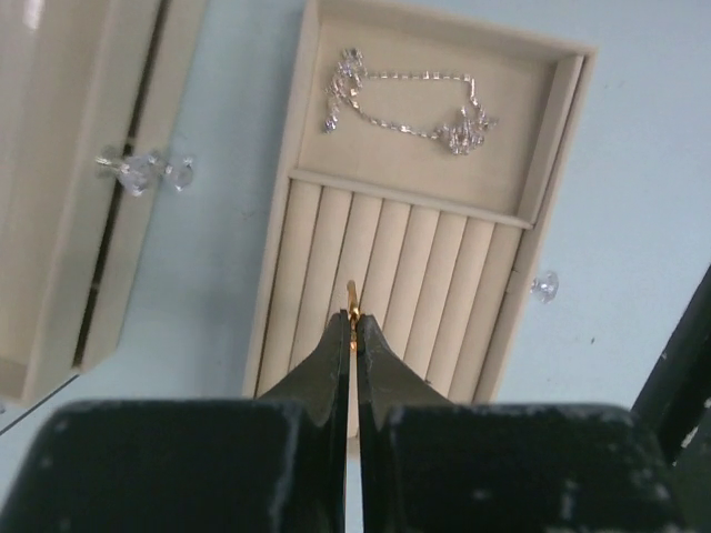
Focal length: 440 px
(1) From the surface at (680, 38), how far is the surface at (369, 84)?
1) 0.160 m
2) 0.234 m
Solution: 1
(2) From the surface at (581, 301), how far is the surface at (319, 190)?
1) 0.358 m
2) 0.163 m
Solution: 2
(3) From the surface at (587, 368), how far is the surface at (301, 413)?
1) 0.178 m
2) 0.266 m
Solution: 2
